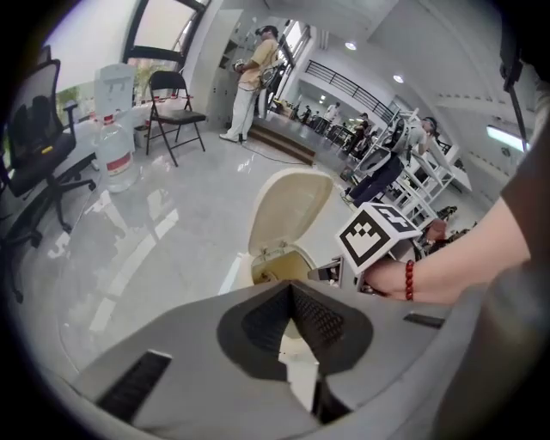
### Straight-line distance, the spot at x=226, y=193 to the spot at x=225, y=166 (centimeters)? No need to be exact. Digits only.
42

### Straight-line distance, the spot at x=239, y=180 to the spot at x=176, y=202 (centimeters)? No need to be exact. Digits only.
57

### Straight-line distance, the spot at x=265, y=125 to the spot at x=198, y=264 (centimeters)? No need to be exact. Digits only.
261

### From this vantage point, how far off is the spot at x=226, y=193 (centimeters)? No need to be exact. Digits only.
95

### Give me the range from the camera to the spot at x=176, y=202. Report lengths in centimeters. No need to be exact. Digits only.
71

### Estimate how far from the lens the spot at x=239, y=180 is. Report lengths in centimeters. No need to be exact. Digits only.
113

